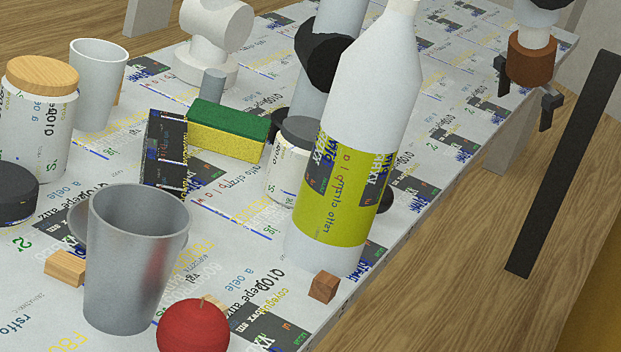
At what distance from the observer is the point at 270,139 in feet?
4.207

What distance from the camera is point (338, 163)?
0.965 metres

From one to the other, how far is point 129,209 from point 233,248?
7.48 inches

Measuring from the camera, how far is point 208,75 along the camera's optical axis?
125.3 centimetres

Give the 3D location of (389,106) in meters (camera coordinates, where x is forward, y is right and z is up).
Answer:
(0.935, 0.079, 0.069)

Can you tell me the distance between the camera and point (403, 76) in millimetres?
927

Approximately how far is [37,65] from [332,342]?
1398 mm

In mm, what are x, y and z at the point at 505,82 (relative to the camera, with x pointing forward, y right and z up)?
(1370, 286, 137)

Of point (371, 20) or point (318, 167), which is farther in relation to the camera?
point (371, 20)

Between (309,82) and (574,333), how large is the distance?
3.197ft

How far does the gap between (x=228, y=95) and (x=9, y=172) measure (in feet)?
1.605

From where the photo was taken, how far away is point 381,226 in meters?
1.163

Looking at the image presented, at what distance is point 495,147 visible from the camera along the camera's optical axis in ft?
11.292

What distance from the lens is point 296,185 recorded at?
1.118m

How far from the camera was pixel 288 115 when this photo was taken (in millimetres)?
1285

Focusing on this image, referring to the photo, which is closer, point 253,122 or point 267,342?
point 267,342

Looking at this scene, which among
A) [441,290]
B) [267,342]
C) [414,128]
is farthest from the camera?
[441,290]
